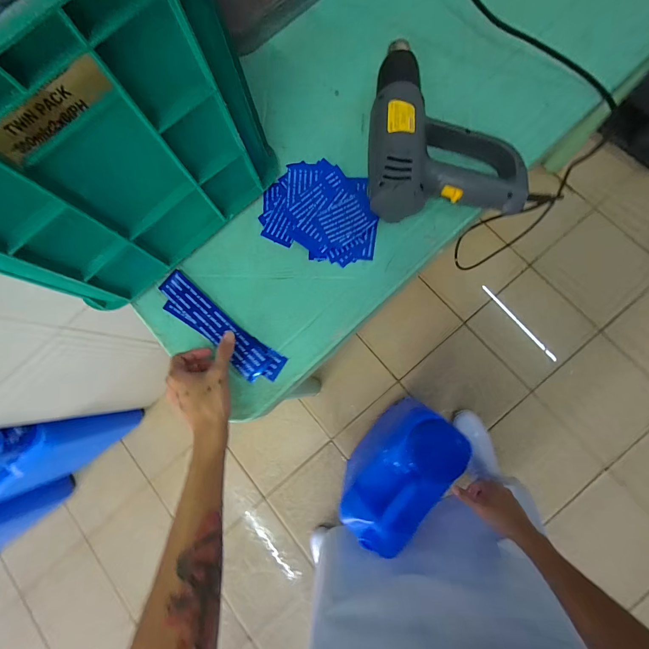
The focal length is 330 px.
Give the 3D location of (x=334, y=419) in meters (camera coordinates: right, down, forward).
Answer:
(0.033, 0.314, 1.086)

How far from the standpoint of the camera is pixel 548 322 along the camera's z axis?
107.9 centimetres

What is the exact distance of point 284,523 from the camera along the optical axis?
3.449ft

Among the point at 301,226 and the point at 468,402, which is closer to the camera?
the point at 301,226

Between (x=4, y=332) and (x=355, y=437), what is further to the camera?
(x=355, y=437)

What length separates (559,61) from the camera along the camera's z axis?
0.461m

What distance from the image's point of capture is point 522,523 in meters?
0.496

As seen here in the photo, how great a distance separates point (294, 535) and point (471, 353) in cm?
80.8

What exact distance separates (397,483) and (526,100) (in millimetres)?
702

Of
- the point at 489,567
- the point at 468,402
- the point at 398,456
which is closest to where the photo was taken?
the point at 489,567

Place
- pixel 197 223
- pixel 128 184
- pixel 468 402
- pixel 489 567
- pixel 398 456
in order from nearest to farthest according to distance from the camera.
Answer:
pixel 128 184 → pixel 197 223 → pixel 489 567 → pixel 398 456 → pixel 468 402

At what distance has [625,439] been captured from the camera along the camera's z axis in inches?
37.77

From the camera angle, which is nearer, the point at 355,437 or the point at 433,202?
the point at 433,202

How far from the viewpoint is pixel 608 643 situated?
0.354 metres

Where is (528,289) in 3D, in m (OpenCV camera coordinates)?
(0.679, -0.117, 1.093)

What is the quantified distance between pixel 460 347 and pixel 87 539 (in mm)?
1405

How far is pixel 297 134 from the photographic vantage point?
0.515 meters

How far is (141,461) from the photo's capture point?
1.078m

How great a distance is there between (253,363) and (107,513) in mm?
1117

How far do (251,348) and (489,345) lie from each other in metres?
0.879

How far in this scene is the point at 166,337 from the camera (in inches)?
18.64

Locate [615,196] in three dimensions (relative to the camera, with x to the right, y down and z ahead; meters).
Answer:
(0.934, -0.411, 1.055)

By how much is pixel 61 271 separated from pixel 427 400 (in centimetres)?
99.1
